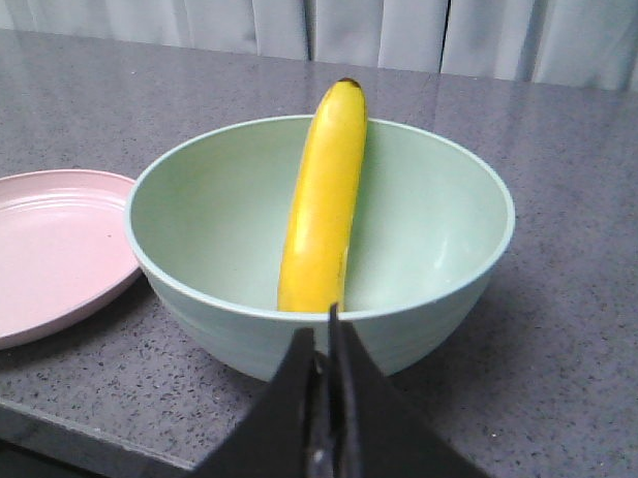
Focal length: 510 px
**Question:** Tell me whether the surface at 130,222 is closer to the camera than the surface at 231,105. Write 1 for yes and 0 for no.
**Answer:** 1

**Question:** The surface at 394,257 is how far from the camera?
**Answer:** around 34.5 cm

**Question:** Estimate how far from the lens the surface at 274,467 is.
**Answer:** around 6.5 cm

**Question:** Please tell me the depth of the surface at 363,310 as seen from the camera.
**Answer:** around 32.3 cm

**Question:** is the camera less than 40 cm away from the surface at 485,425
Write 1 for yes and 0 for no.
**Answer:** 1

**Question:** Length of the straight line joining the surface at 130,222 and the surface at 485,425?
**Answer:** around 20.8 cm

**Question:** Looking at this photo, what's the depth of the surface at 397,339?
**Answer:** around 21.4 cm

